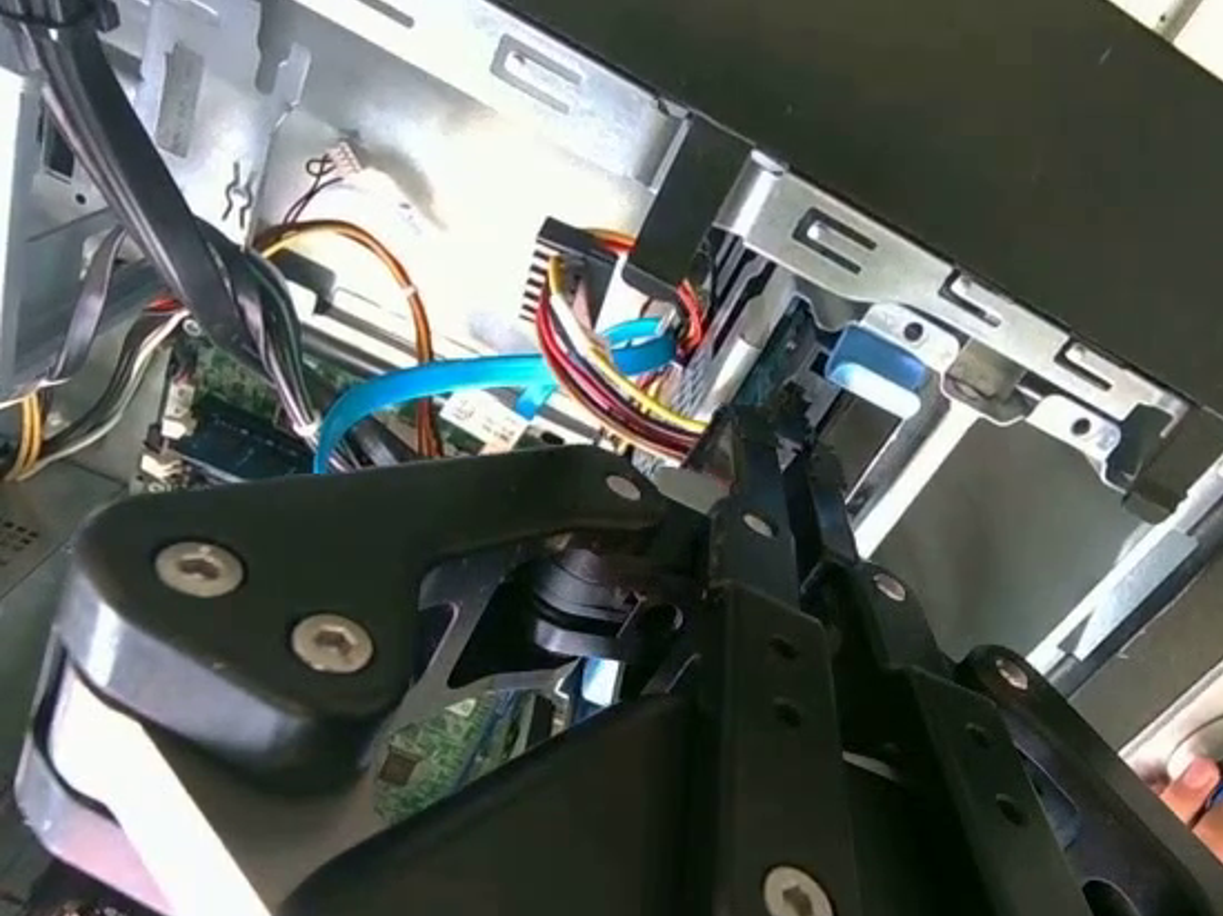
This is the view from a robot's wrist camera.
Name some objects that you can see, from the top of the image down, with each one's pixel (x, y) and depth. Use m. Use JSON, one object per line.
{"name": "multicolored wire bundle", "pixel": [270, 243], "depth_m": 0.272}
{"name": "multicolored wire bundle", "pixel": [581, 363], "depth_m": 0.163}
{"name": "blue plastic latch", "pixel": [875, 370], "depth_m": 0.148}
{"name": "blue flat cable", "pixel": [436, 379], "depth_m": 0.204}
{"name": "black cable bundle", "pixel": [110, 403], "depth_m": 0.310}
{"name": "green circuit board", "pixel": [421, 763], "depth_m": 0.413}

